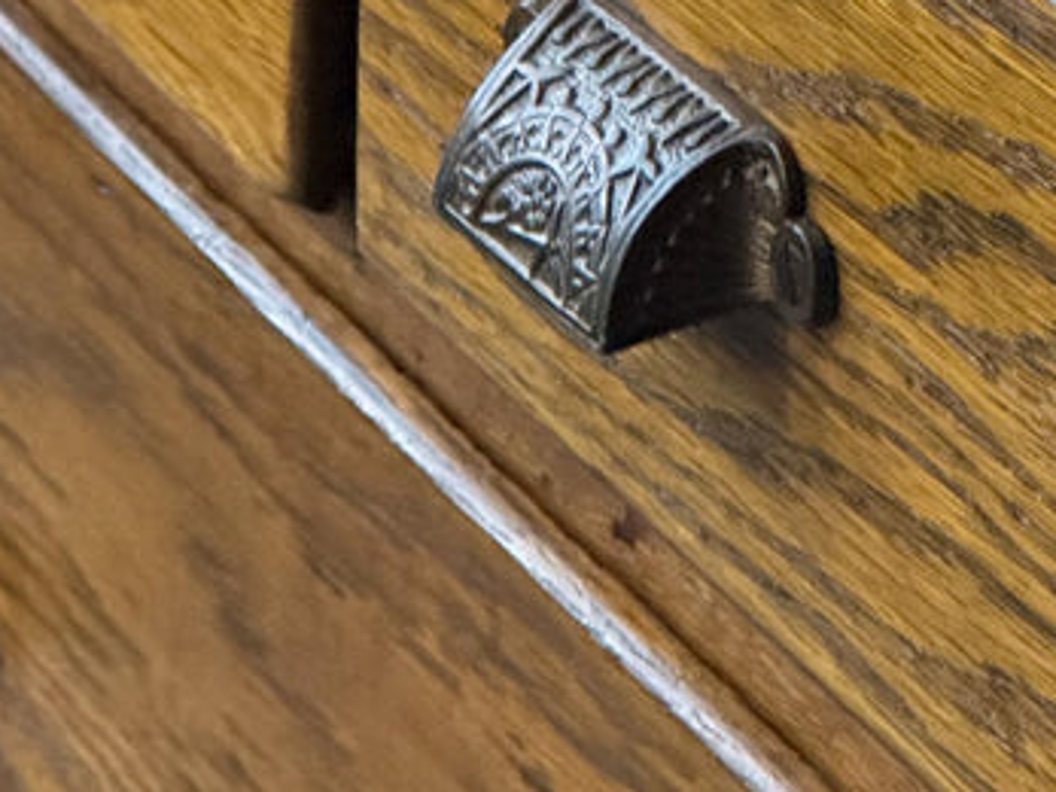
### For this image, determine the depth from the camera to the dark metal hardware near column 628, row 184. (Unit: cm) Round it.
97 cm

